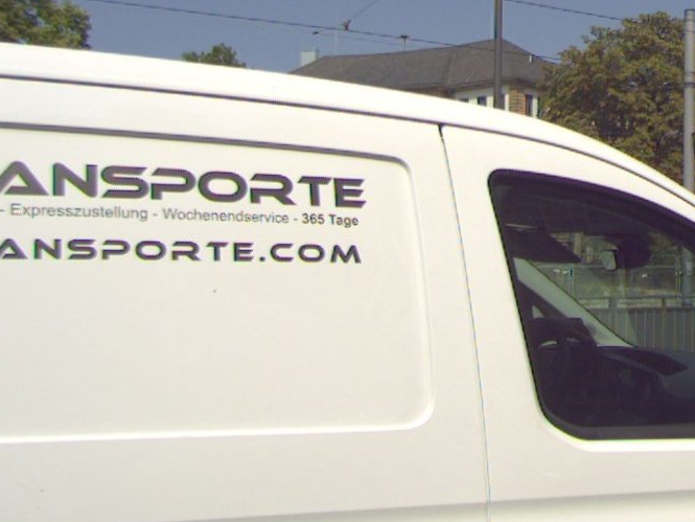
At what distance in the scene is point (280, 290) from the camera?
5.80ft

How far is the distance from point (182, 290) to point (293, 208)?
247mm

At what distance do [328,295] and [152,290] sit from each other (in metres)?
0.29

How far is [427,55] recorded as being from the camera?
1.96 m

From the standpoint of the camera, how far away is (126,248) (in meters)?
1.72

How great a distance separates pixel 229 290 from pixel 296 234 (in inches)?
5.8

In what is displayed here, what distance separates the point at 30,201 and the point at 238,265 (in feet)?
1.06

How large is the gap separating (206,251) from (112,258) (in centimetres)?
15

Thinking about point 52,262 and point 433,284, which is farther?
point 433,284

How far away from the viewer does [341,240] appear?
194 cm

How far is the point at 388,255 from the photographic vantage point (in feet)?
6.43

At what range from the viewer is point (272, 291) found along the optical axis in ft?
5.81

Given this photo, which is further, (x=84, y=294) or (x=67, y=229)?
(x=67, y=229)

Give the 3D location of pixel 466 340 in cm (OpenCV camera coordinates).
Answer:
(36, 23, 314)

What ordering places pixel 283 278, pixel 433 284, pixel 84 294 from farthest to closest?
1. pixel 433 284
2. pixel 283 278
3. pixel 84 294

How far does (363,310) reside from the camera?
181 cm

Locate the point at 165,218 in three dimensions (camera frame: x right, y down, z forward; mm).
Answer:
(-296, -70, 1865)

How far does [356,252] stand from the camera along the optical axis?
1870 mm

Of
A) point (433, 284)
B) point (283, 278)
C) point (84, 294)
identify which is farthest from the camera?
point (433, 284)

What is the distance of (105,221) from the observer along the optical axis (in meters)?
1.75

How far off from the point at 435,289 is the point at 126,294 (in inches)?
20.9

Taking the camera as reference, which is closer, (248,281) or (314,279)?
(248,281)

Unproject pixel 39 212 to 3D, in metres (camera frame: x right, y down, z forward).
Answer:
(-0.46, -0.07, 1.75)
